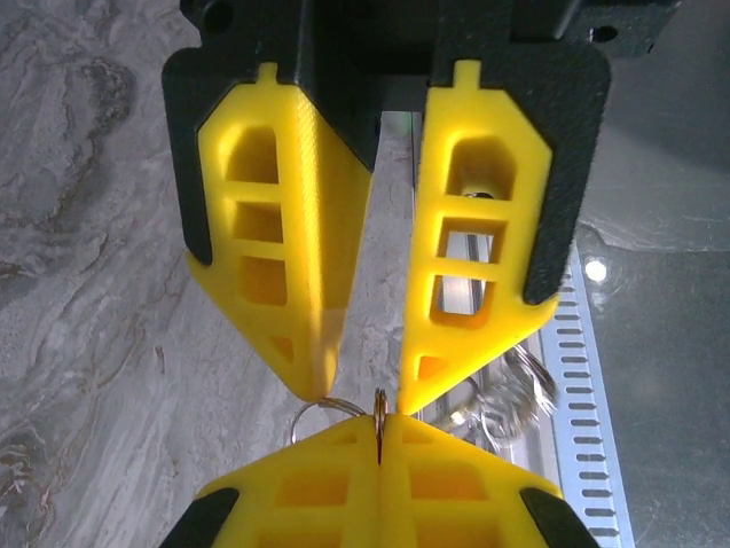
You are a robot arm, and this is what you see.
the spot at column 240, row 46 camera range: 7.5 cm
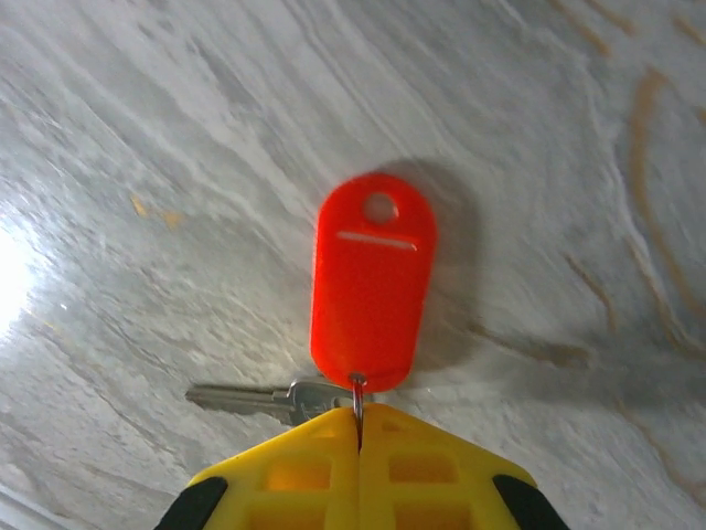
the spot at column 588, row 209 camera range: 7.0 cm
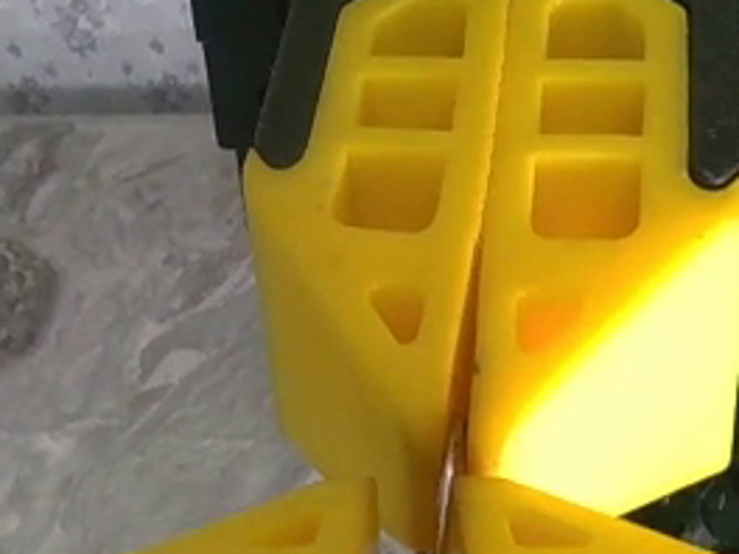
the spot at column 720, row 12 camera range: 11.6 cm
